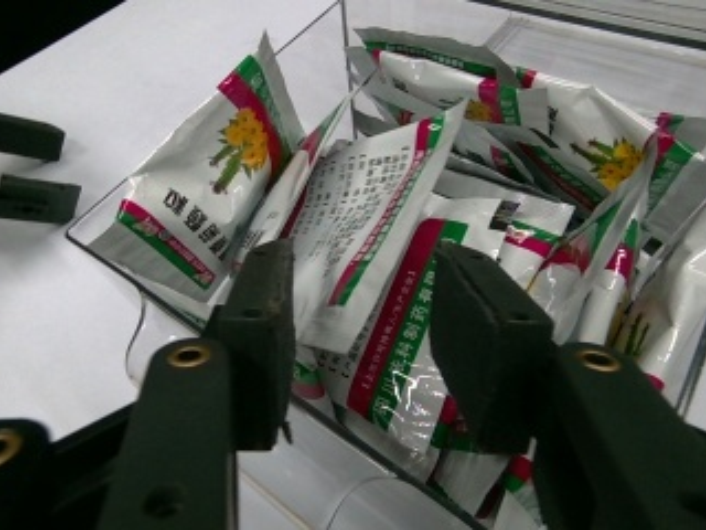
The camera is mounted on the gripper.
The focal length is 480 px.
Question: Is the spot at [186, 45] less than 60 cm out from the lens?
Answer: yes

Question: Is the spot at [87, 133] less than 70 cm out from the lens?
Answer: yes

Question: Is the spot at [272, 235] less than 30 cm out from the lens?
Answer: yes

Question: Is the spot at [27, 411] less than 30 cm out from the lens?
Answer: yes

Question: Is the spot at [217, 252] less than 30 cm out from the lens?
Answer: yes

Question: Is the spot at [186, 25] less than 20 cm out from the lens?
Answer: no

